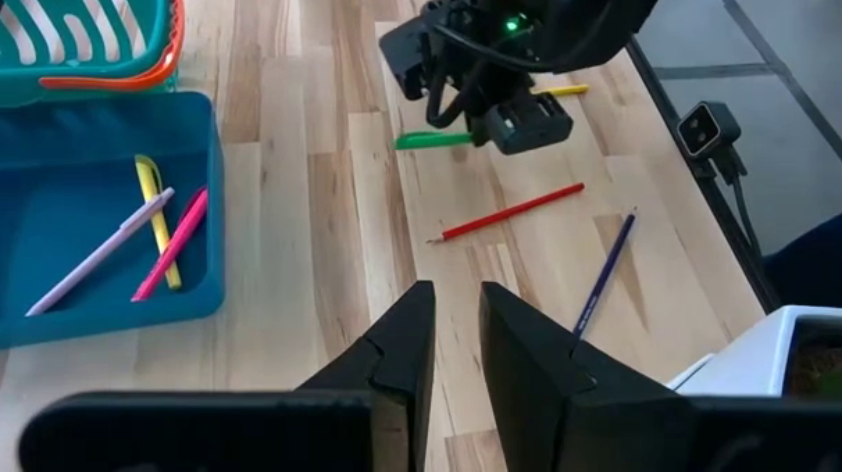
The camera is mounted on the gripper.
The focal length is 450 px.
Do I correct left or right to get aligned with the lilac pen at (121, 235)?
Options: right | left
left
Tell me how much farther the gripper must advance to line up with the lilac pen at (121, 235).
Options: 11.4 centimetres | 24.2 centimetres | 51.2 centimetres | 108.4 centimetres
24.2 centimetres
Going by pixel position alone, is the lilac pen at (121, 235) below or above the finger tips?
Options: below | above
above
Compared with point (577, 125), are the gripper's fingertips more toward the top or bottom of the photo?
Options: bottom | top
bottom
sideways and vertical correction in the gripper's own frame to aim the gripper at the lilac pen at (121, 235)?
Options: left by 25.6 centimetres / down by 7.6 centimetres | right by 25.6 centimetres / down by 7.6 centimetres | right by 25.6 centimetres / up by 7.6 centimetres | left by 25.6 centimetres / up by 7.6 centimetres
left by 25.6 centimetres / down by 7.6 centimetres
